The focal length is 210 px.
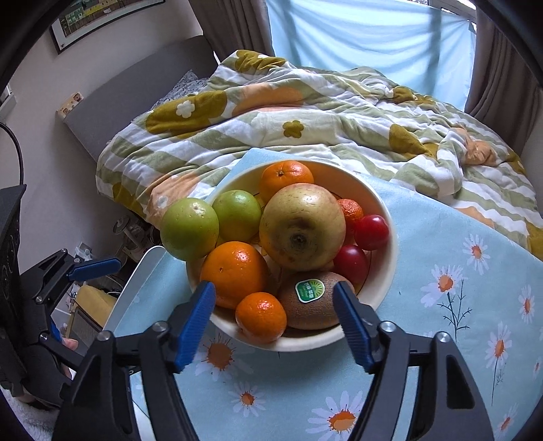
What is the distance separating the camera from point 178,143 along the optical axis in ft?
2.086

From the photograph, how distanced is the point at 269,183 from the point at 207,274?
0.104 meters

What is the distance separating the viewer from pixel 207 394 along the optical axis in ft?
0.488

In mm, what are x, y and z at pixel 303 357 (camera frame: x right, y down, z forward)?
(27, 110, 158)

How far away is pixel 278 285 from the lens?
17.0 cm

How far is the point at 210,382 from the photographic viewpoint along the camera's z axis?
0.155 m

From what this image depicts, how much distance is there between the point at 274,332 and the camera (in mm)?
130

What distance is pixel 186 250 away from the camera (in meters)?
0.162

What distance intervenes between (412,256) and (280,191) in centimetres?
15.4

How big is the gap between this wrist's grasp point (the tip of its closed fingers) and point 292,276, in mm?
36

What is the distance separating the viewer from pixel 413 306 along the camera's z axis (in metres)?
0.157

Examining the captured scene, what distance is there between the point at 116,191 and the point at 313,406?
0.965 meters

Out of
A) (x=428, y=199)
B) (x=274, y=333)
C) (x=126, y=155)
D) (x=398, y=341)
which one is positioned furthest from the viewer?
(x=126, y=155)

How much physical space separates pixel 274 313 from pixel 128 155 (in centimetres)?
83.4

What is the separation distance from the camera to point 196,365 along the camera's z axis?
0.545 ft

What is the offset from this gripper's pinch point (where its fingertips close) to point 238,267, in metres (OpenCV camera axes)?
(-0.026, -0.010, 0.025)

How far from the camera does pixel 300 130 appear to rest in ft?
1.880

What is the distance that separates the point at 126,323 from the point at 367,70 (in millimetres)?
1329

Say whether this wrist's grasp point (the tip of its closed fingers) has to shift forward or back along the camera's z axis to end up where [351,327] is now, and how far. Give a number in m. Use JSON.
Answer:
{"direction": "back", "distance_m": 0.057}

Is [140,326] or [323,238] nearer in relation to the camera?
[323,238]

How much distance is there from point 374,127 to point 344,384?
631mm

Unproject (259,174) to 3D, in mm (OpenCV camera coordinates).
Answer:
(-15, -68, 239)

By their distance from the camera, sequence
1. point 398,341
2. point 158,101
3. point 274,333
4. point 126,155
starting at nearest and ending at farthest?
point 398,341 → point 274,333 → point 126,155 → point 158,101

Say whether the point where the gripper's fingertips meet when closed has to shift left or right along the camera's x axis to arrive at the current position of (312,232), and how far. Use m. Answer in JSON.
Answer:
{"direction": "right", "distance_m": 0.026}

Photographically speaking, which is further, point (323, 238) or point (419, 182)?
point (419, 182)

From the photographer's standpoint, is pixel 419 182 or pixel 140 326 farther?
pixel 419 182

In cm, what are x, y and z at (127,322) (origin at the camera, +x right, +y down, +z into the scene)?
(-17.2, 10.7, 18.7)
